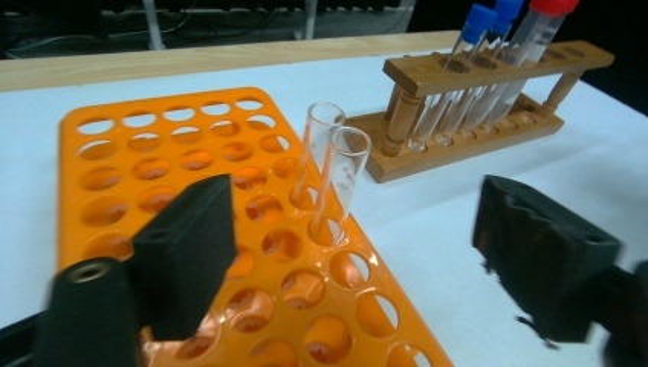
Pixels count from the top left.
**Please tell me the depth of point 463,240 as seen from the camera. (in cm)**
~23.2 centimetres

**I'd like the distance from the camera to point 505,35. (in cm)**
~22.8 centimetres

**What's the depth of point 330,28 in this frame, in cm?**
~207.9 centimetres

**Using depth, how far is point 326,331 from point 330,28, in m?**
~2.209 metres

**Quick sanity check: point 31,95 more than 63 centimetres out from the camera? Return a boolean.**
False

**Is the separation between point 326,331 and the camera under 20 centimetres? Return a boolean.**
True

